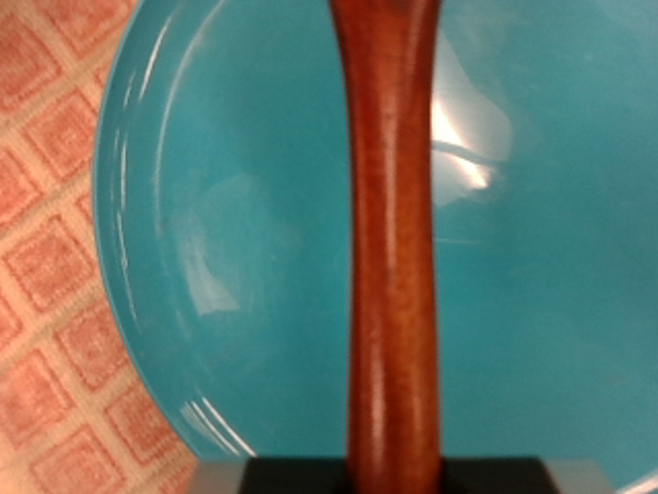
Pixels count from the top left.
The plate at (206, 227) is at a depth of 5.8 in.
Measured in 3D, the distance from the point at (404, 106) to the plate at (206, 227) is 2.9 in.
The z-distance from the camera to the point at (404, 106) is 3.4 in.
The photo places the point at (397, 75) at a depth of 3.4 in.
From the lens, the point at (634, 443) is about 5.7 in away.
